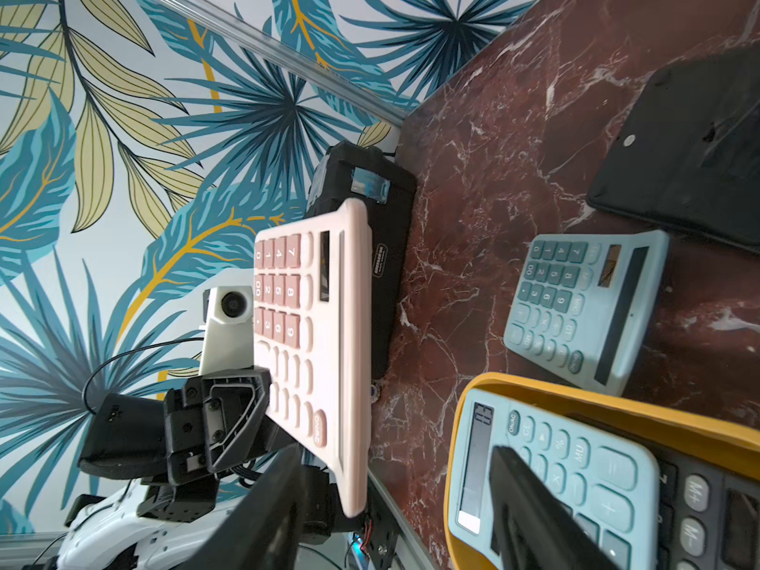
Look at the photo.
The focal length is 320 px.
**Estimate the straight-line distance from the gripper tips to the light blue calculator seen at (x=598, y=471).**
179 millimeters

